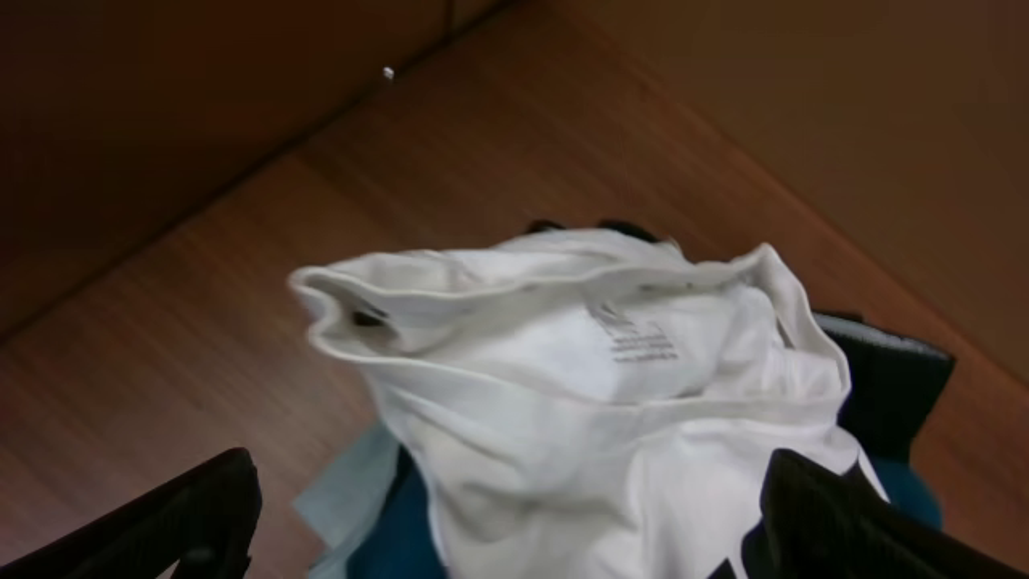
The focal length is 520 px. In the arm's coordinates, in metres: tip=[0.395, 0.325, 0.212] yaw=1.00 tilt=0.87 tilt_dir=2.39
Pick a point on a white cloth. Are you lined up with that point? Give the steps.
White cloth: at (598, 372)
Where the gripper would land, going straight down: (429, 496)
Gap right in the picture ≈ 0.044 m
Gap up in the picture ≈ 0.038 m
Picture right, in the arm's axes = (cos(yaw), sin(yaw)) = (cos(1.00), sin(1.00)) = (0.540, 0.841)
Picture up, in the arm's axes = (-sin(yaw), cos(yaw)) = (-0.841, 0.540)
Move = gap right × picture right + gap up × picture up = 0.044 × (0.540, 0.841) + 0.038 × (-0.841, 0.540) = (-0.008, 0.058) m
Goal = tip + move = (0.395, 0.325) + (-0.008, 0.058) = (0.387, 0.383) m
Length of the move = √((-0.008)² + 0.058²) = 0.059 m
Lined up (within 0.02 m)? 0.059 ≥ 0.02, so no
